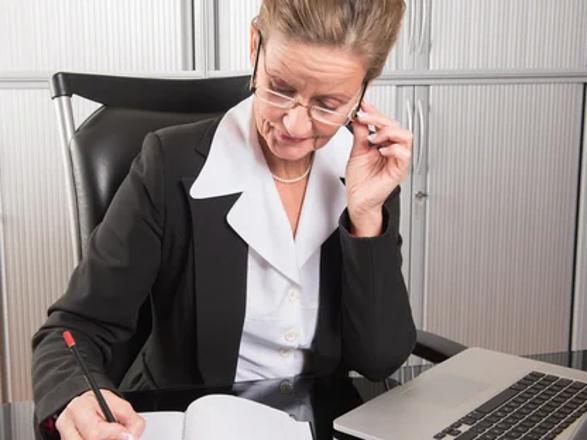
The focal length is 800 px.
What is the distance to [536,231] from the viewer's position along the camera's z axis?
2.78m

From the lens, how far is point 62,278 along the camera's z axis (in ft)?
7.97

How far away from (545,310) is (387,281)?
180 centimetres

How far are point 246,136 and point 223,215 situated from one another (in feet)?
0.49

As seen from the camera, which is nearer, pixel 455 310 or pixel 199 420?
pixel 199 420

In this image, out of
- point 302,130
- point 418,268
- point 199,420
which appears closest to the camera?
point 199,420

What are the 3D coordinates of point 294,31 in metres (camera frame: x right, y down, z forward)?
(0.00, -0.26, 1.10)

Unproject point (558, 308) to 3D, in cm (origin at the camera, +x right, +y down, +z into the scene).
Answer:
(94, 31, 286)

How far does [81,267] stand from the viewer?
119 cm

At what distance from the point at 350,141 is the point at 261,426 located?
632 mm

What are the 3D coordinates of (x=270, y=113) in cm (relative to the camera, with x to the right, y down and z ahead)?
(-3, -16, 118)

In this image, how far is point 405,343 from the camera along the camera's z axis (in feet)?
4.02

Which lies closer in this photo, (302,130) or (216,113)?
(302,130)

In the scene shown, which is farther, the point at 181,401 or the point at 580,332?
the point at 580,332

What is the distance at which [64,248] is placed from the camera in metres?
2.41

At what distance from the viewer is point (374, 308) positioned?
121 centimetres

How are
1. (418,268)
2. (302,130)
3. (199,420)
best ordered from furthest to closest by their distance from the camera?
(418,268), (302,130), (199,420)

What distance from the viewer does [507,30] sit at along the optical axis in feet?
8.65

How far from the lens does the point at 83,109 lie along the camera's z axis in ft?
7.77

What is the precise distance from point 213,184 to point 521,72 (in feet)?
5.62

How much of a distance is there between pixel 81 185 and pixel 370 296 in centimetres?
50

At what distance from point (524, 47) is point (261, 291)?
1.76 meters

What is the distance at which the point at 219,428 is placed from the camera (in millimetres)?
862
